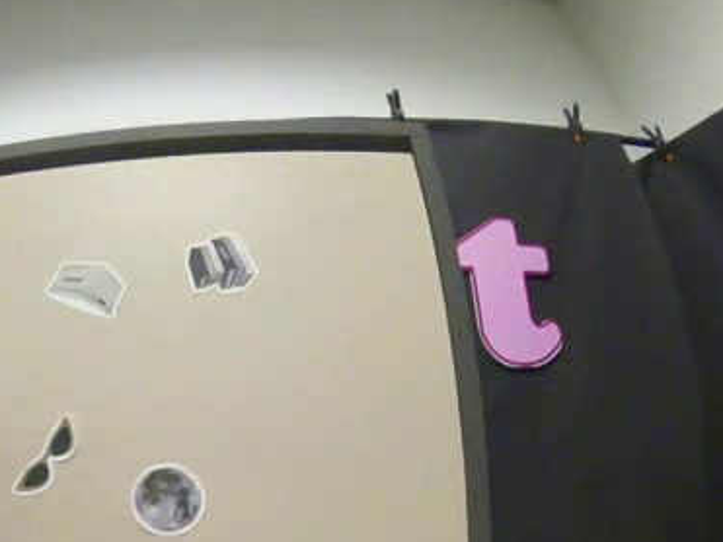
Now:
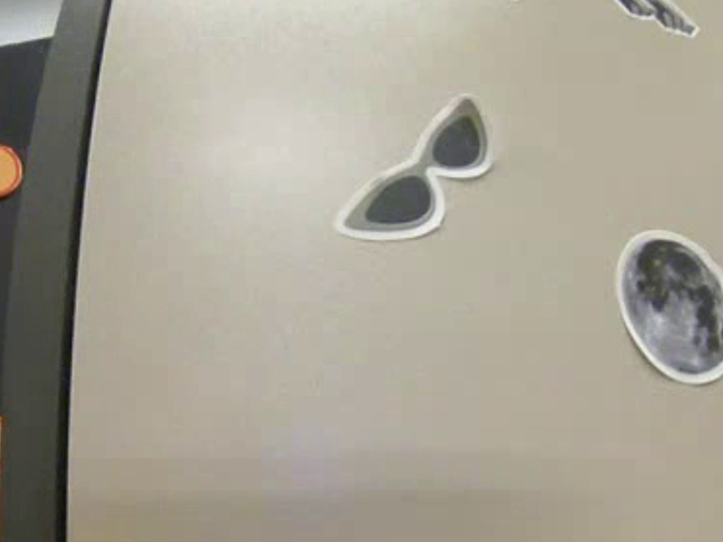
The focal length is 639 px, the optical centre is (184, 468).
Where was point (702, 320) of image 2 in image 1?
[179, 505]
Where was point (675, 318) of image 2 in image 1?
[163, 507]
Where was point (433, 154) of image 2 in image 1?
[50, 449]
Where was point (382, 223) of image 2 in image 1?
[29, 487]
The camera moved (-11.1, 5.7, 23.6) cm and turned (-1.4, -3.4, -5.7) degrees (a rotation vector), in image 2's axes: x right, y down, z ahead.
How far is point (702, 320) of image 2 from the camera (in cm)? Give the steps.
In image 1: (179, 505)
Lens distortion: too large to triangulate
Depth ≈ 11.5 cm
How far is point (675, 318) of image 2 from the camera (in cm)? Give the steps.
In image 1: (163, 507)
Lens distortion: too large to triangulate
Depth ≈ 11.6 cm
